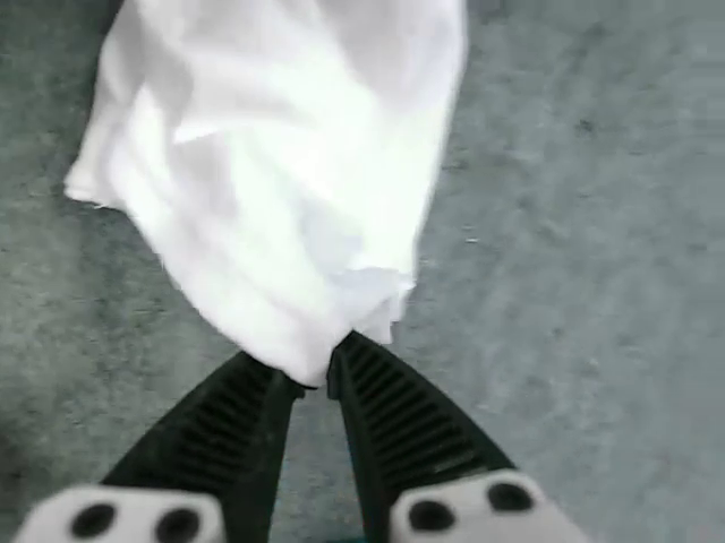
[request] Is the surface at (496, 173) less than 50 centimetres from the camera? Return a boolean.
[reply] True
[request] dist the surface at (693, 163) to the surface at (496, 173) in centimeters? Use a full sentence.
[reply] From the surface at (693, 163) to the surface at (496, 173) it is 10.1 centimetres.
[request] quick q: the surface at (693, 163) under 12 centimetres from the cam? Return a boolean.
[reply] False
[request] What's the straight distance from the surface at (519, 27) over to the surface at (79, 71) in centimeters? Use a full sentence.
[reply] The distance separating the surface at (519, 27) and the surface at (79, 71) is roughly 14.8 centimetres.
[request] If I'm looking through this camera, how far away is the surface at (607, 106) in centimeters? Use a full sentence.
[reply] Looking through the camera, the surface at (607, 106) is about 20.9 centimetres away.
